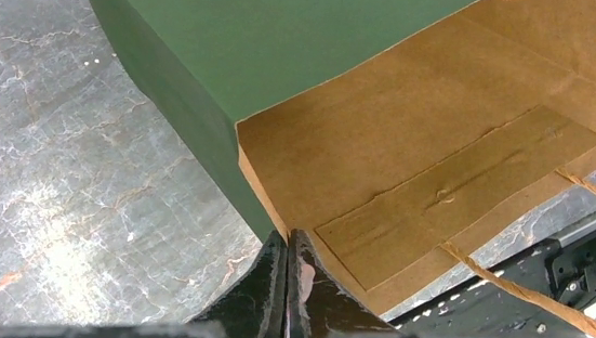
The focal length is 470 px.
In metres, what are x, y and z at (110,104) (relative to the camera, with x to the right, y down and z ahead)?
(-0.138, -0.047, 0.345)

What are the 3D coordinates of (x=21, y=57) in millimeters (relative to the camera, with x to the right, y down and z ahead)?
(-194, -77, 325)

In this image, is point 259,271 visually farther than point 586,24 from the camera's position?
No

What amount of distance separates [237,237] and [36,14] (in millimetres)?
218

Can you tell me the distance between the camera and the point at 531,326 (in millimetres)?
478

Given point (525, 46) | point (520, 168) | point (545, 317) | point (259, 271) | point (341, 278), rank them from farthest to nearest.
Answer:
point (545, 317), point (525, 46), point (520, 168), point (341, 278), point (259, 271)

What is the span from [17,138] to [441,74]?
28.6 centimetres

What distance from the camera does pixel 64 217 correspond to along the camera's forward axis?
1.102ft

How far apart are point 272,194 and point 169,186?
15.8 centimetres

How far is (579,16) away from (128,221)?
313 mm

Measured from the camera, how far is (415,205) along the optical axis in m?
0.211

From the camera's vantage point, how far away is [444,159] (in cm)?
23.3

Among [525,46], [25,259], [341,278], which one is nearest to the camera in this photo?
[341,278]

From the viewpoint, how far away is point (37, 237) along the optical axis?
0.330 m

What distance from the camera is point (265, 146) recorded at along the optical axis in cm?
25.0

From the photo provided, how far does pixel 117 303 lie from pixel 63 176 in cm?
10.3

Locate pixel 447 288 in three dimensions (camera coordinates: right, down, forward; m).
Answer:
(0.143, 0.115, 0.447)

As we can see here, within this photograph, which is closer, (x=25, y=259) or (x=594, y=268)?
(x=25, y=259)

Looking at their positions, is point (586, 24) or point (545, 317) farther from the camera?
point (545, 317)

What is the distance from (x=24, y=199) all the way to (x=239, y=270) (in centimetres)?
16.7

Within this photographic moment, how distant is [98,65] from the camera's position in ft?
1.122

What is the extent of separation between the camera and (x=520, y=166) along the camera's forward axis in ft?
0.749

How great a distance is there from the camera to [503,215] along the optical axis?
0.698ft
